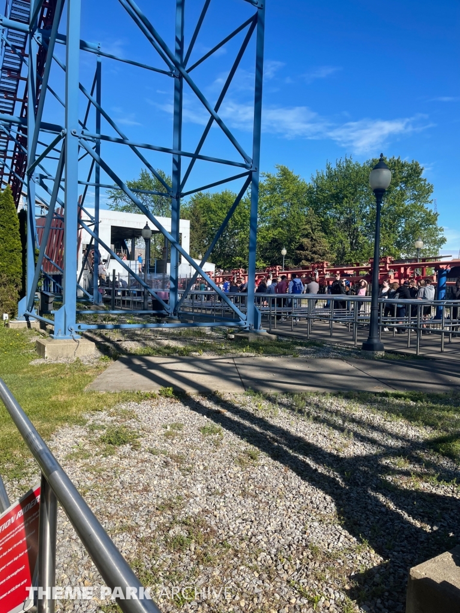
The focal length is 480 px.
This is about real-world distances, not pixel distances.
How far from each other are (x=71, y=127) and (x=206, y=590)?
7377 millimetres

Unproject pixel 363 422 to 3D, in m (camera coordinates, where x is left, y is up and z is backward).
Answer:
(-1.33, -1.16, -4.73)

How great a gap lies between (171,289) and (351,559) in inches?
383

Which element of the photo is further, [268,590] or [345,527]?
[345,527]

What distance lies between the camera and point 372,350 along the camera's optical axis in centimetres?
938

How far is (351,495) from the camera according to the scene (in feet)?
10.5

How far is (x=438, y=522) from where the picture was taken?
9.37ft

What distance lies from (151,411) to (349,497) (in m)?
2.44

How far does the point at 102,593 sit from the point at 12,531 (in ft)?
1.39

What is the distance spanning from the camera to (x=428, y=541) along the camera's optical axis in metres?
2.65

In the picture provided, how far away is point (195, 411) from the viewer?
5.08 metres

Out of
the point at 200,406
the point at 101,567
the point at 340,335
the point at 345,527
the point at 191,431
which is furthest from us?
the point at 340,335

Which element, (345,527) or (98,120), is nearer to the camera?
(345,527)

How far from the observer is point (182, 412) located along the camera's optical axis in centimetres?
504

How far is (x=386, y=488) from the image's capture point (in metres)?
3.30

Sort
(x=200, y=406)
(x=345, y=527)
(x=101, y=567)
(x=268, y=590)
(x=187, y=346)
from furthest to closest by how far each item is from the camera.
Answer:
(x=187, y=346) > (x=200, y=406) > (x=345, y=527) > (x=268, y=590) > (x=101, y=567)

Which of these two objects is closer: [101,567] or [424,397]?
[101,567]

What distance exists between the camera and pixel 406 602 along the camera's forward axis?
190 centimetres

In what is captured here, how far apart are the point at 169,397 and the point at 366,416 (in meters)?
2.22

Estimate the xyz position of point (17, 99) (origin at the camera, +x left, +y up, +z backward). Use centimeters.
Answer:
(871, 848, -1953)

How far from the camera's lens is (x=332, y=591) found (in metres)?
2.25

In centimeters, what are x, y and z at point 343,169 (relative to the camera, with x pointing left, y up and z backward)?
(-1540, 1857, -6462)

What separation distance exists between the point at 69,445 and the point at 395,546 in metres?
2.63
